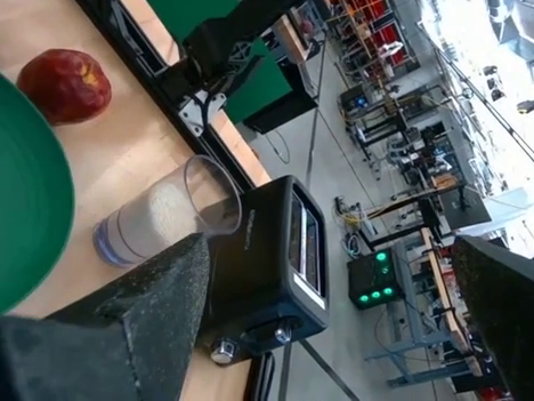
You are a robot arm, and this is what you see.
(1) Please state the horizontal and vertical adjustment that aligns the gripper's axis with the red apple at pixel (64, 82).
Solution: left by 23.4 cm, up by 3.1 cm
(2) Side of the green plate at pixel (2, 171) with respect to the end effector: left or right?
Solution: left
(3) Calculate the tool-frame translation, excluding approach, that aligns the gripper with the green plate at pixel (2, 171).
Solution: left by 27.0 cm, down by 3.9 cm
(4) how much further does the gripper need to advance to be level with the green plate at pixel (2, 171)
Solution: 21.4 cm
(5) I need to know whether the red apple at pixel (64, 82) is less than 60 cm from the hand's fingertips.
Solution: yes
